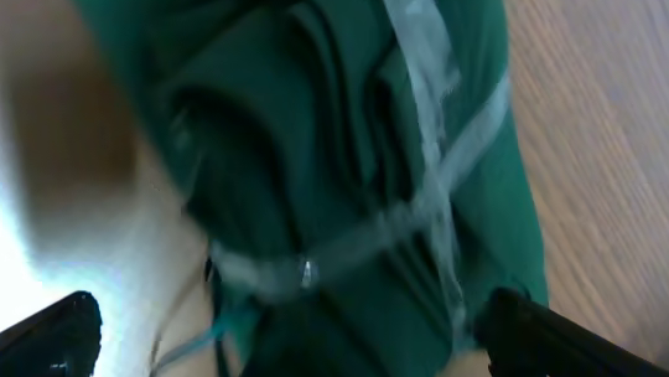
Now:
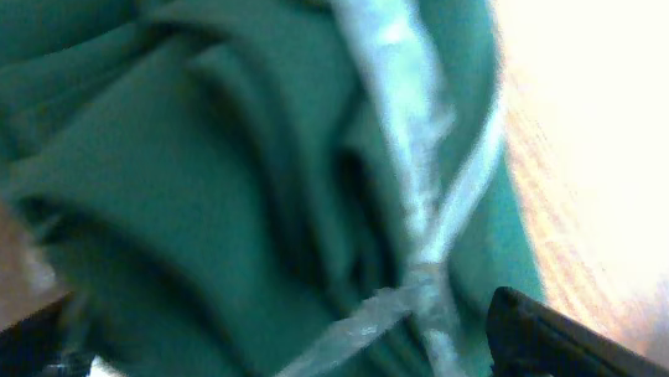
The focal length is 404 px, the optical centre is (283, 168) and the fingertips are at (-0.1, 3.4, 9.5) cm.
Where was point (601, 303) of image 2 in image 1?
[615, 289]
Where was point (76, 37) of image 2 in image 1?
[198, 2]
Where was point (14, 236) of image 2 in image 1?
[133, 149]
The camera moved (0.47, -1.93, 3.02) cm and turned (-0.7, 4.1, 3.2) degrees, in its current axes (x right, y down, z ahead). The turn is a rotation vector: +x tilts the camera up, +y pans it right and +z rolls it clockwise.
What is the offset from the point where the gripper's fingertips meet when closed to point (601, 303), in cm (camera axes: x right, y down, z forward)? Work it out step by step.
In image 1: (615, 289)
Lens distortion: small
Corrected for the turn = (615, 289) rotated by (0.7, -4.1, -3.2) degrees = (574, 260)
Shift in y = 260 − 303 = -43 px
Pixels from centre = 260 − 168 = 92 px
Depth = (focal length × move down − pixels from centre × move ahead) ÷ shift = (404 × (-1.93) − 92 × 3.02) ÷ (-43) = (-779.72 − 277.84) ÷ (-43) = -1057.56 ÷ (-43) = 24.6 cm
Right of the camera ≈ 19.7 cm
Down from the camera ≈ 8.4 cm
Offset = (right, down, depth) − fingertips = (19.7, 8.4, 24.6) − (-0.1, 3.4, 9.5) = (19.8, 5.0, 15.1) cm
Between the fingers? no
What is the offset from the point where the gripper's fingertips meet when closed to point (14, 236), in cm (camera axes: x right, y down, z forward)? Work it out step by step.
In image 1: (133, 149)
Lens distortion: small
Corrected for the turn = (133, 149) rotated by (0.7, -4.1, -3.2) degrees = (98, 153)
Shift in x = 98 − 14 = 84 px
Pixels from centre = 98 − 283 = -185 px
Depth = (focal length × move right − pixels from centre × move ahead) ÷ shift = (404 × 0.47 − (-185) × 3.02) ÷ 84 = (189.88 − (-558.7)) ÷ 84 = 748.58 ÷ 84 = 8.9 cm
Right of the camera = (x − centre x) × depth ÷ focal length = (14 − 283) × 8.9 ÷ 404 = -5.9 cm
Down from the camera = (y − centre y) × depth ÷ focal length = (236 − 168) × 8.9 ÷ 404 = 1.5 cm
Offset = (right, down, depth) − fingertips = (-5.9, 1.5, 8.9) − (-0.1, 3.4, 9.5) = (-5.8, -1.9, -0.6) cm
Between the fingers? no
